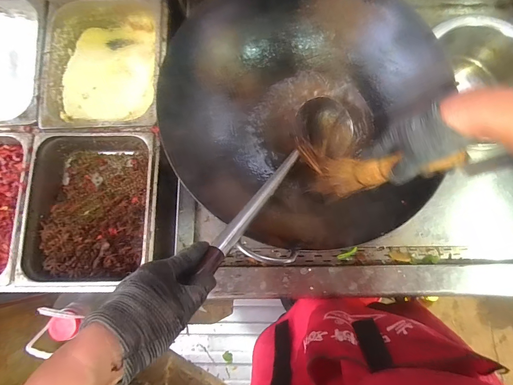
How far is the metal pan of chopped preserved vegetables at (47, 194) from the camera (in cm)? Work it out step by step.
Endpoints: (86, 133), (86, 291)
True span ≈ 34.7 cm
Span in pixels = 291 − 133 = 158 px
Focal length ≈ 310 px
Distance = focal length × true span ÷ span in pixels = 310 × 34.7 ÷ 158 = 68.1 cm
